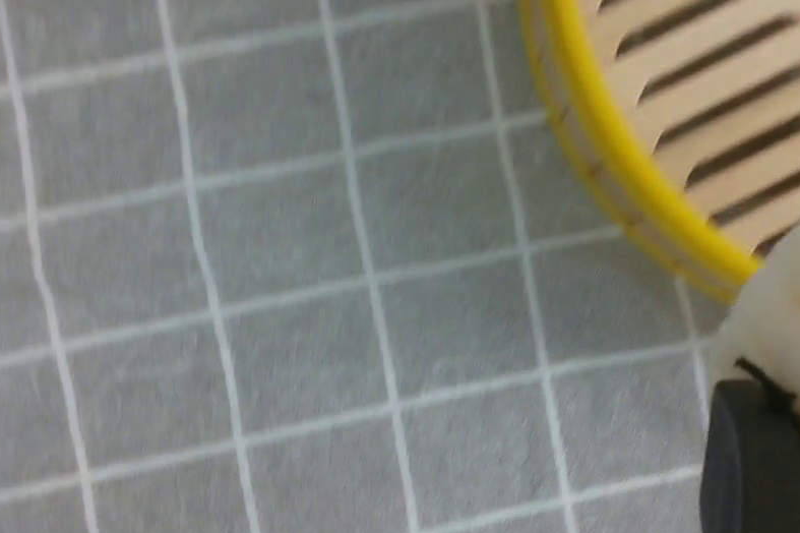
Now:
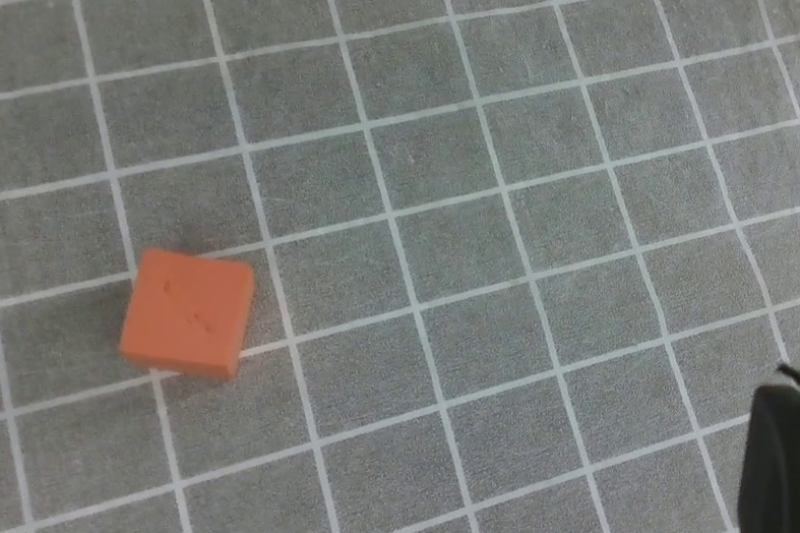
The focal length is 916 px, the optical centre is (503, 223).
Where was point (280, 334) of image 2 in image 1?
out of view
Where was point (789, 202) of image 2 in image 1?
out of view
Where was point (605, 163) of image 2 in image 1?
out of view
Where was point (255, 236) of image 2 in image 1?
out of view
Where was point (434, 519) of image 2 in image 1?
out of view
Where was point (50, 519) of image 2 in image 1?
out of view
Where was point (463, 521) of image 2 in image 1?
out of view
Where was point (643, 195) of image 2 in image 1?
out of view
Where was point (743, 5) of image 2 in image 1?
out of view
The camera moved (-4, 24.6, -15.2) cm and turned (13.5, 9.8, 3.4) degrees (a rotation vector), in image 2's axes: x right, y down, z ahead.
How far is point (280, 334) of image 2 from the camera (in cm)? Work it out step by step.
Same point in image 1: out of view, so can't triangulate
Depth by eye ≈ 34.7 cm
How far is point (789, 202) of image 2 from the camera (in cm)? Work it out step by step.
Same point in image 1: out of view, so can't triangulate
Depth by eye ≈ 41.6 cm
